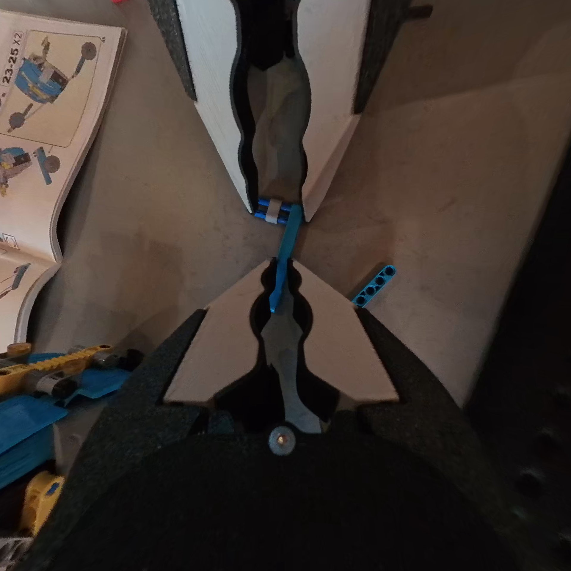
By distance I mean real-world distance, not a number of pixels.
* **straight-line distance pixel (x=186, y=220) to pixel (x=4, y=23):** 23.2cm
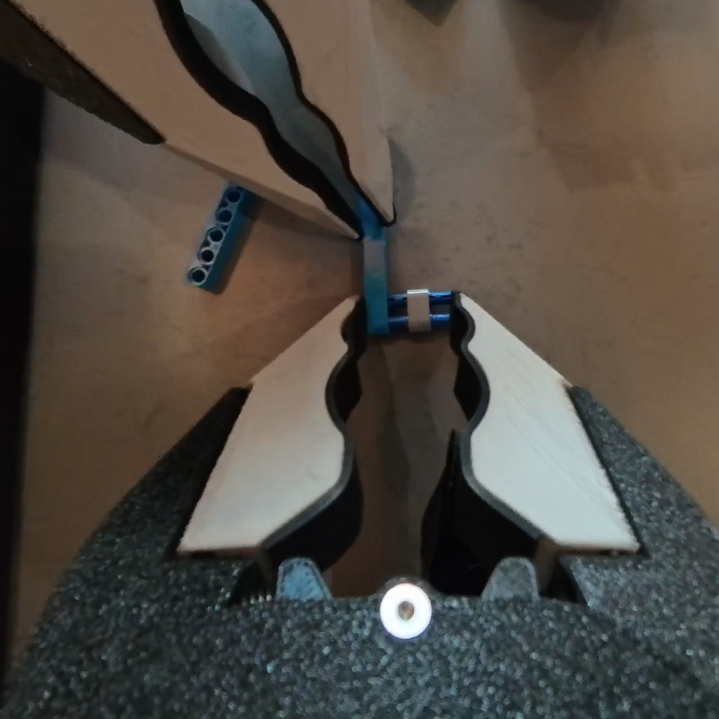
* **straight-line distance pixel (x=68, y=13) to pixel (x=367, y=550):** 16.5cm
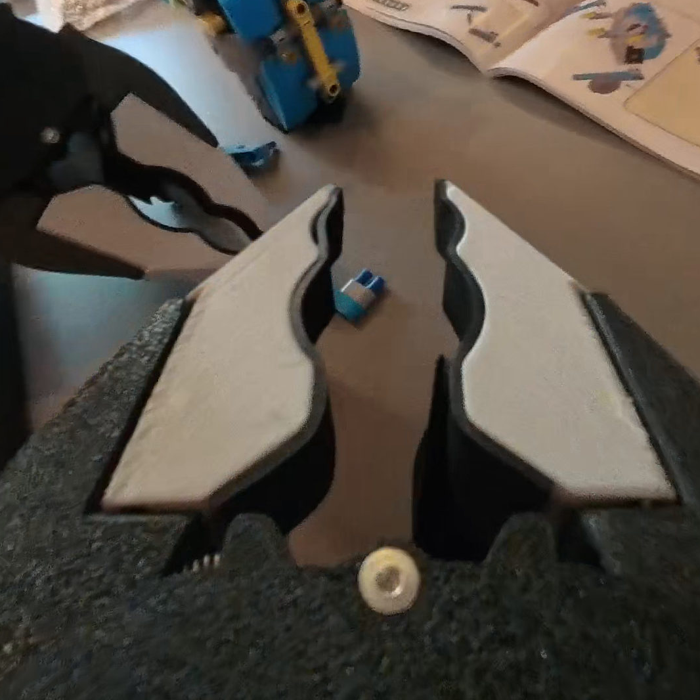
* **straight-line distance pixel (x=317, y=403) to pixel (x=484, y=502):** 2.7cm
